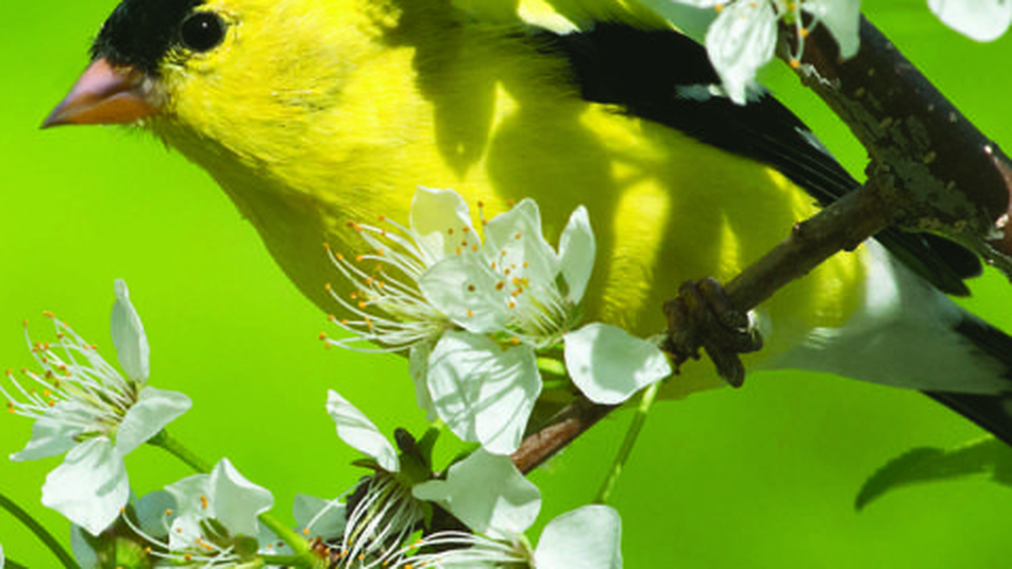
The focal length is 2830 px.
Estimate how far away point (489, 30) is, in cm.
37.4
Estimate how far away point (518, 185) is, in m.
0.351
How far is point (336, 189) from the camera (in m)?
0.362
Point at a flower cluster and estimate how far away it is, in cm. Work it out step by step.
Location: (491, 314)
Endpoints: (343, 259), (649, 386)
Size in pixels = sqrt((649 - 343)^2 + (386 - 259)^2) = 331 px
True size: about 3.1 cm
Distance = focal length * true size / size in pixels = 2830 * 3.1 / 331 = 26.5 cm
